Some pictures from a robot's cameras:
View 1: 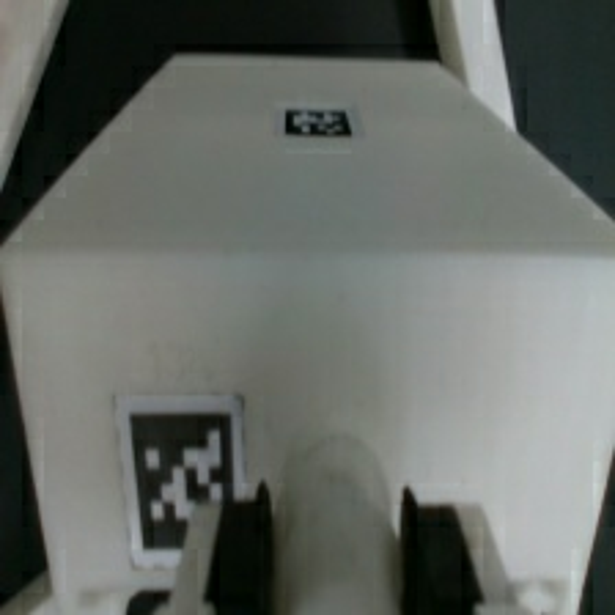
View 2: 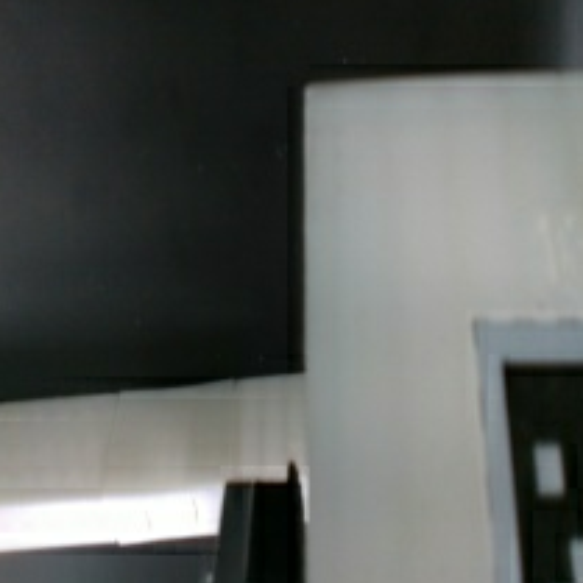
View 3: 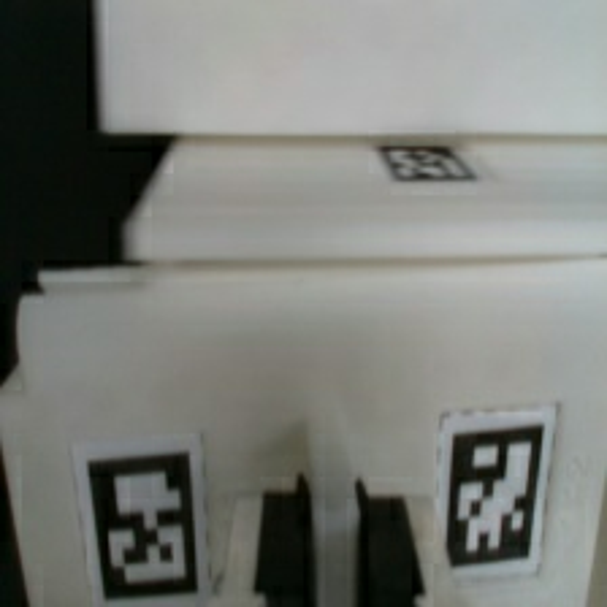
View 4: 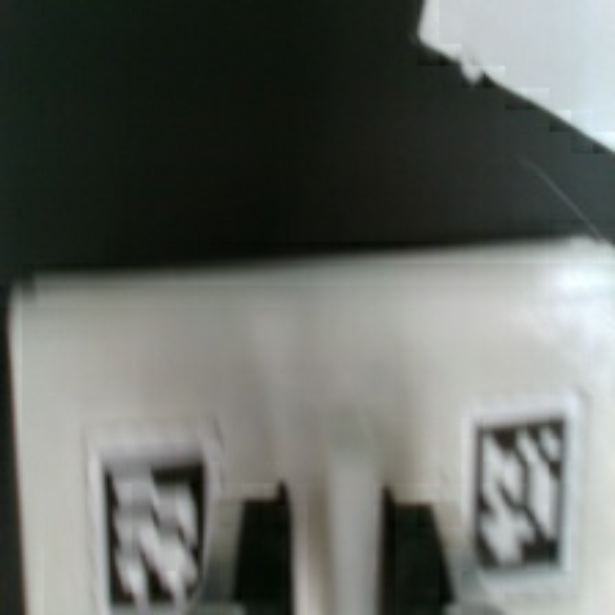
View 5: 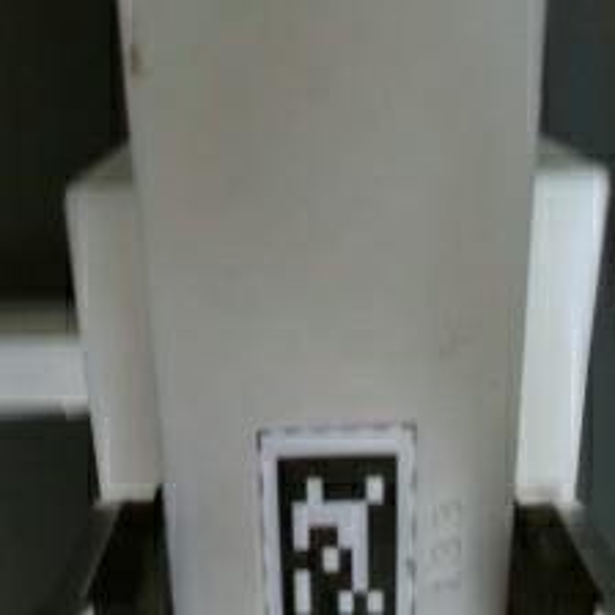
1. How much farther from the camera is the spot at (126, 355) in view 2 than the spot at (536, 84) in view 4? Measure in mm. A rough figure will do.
79
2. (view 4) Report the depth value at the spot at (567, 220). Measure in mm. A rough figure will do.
113
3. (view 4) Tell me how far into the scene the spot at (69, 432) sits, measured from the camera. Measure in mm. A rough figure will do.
111
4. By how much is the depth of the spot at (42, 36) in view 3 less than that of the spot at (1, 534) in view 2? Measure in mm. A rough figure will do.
62
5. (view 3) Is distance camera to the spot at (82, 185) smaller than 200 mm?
Yes
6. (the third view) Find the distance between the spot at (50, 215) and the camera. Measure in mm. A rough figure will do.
134
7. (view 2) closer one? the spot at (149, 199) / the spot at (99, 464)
spot at (149, 199)
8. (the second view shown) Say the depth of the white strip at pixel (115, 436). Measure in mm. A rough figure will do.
188
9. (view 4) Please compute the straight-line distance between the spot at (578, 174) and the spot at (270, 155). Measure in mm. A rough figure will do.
79
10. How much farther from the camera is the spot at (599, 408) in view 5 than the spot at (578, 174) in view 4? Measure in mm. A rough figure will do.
132
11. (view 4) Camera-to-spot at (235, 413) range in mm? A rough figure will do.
112
